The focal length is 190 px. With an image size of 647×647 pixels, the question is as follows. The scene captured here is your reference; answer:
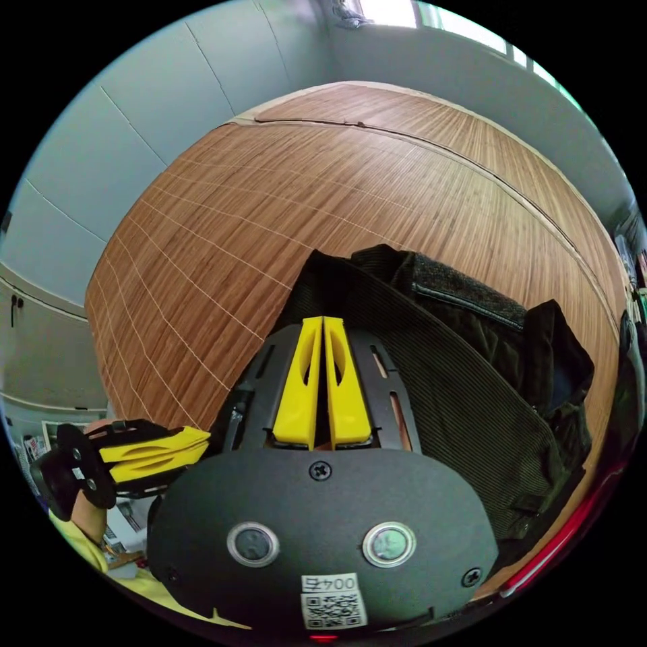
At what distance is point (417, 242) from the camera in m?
0.189

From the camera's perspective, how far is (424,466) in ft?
0.142

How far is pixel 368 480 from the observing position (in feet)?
0.138

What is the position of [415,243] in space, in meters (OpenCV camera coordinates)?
(0.106, -0.097, 0.188)

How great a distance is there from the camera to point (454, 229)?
18.8cm

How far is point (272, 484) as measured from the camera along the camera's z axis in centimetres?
4.1

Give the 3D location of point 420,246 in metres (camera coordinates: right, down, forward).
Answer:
(0.111, -0.094, 0.187)

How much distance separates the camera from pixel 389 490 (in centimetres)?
3.9

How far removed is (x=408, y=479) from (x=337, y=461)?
0.073 feet

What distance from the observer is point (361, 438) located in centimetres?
6.0

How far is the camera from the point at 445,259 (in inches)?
7.14

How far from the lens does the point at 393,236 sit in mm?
194

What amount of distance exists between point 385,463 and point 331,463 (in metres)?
0.016

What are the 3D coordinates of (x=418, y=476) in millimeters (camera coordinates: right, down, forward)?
(28, 44, 41)
